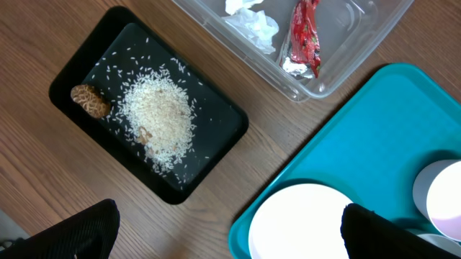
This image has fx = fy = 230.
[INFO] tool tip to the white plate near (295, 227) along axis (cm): 21
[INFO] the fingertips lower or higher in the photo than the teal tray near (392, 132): lower
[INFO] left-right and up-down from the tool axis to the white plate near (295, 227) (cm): right: 11, down: 24
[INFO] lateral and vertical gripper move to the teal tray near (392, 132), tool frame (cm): right: 26, down: 9
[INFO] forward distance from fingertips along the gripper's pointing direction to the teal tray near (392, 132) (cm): 26
